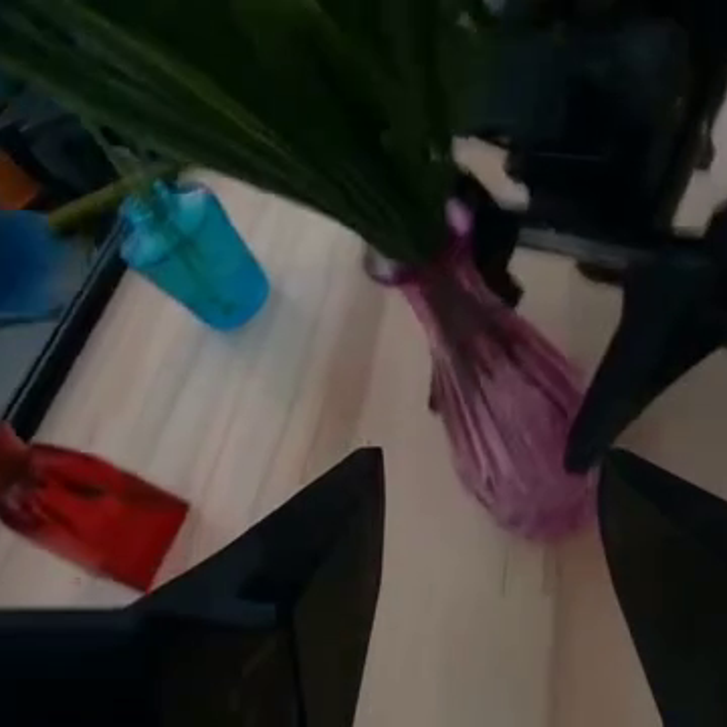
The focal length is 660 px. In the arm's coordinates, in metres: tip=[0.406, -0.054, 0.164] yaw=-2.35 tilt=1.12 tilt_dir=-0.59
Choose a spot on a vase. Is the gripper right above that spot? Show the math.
Vase: pixel (497, 406)
Where the gripper would land: (644, 722)
Gap right in the image ≈ -0.020 m
Gap up in the image ≈ 0.080 m
Image right, in the arm's axes = (cos(yaw), sin(yaw)) = (cos(-2.35), sin(-2.35)) = (-0.703, -0.711)
Image up, in the arm's axes = (-sin(yaw), cos(yaw)) = (0.711, -0.703)
Move = gap right · image right + gap up · image up = -0.020 · (-0.703, -0.711) + 0.080 · (0.711, -0.703) = (0.071, -0.042) m
New position = tip + move = (0.406, -0.054) + (0.071, -0.042) = (0.477, -0.096) m
Length of the move = √(0.071² + (-0.042)²) = 0.082 m
Lined up (within 0.02 m)? 0.082 ≥ 0.02, so no
